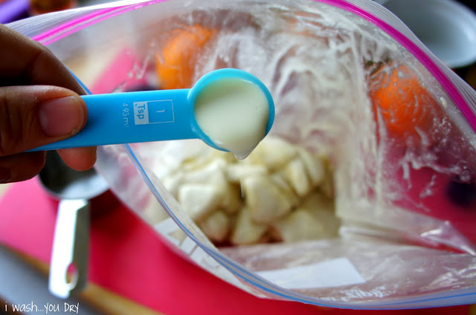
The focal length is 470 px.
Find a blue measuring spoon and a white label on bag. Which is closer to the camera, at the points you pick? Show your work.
Blue measuring spoon: pixel (152, 115), depth ≈ 20.4 cm
White label on bag: pixel (315, 275), depth ≈ 26.0 cm
Comparison: 20.4 < 26.0
Closer to the camera: blue measuring spoon
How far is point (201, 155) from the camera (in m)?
0.33
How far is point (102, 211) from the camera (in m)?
0.31
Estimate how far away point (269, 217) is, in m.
0.30
